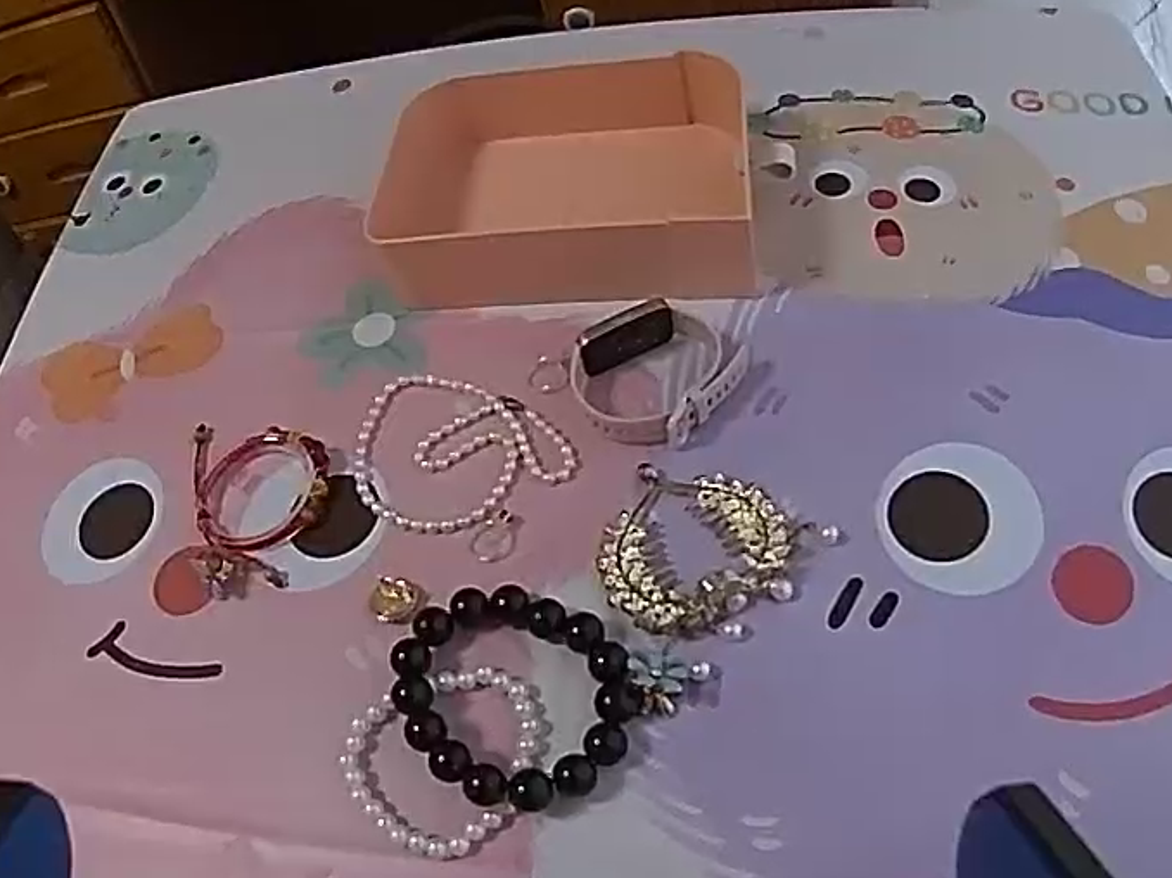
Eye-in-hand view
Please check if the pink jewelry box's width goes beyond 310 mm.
no
